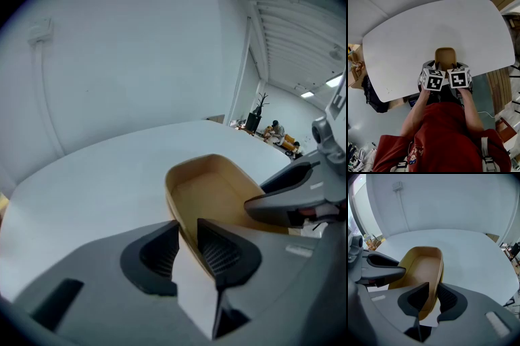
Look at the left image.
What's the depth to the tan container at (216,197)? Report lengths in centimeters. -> 15.0 cm.
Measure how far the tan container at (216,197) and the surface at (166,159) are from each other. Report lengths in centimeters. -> 18.2 cm.
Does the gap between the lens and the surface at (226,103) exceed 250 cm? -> No.
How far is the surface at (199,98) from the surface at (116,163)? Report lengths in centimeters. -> 78.4 cm.
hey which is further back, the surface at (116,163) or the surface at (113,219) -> The surface at (116,163).
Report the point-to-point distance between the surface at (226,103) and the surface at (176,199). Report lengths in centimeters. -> 140.3 cm.
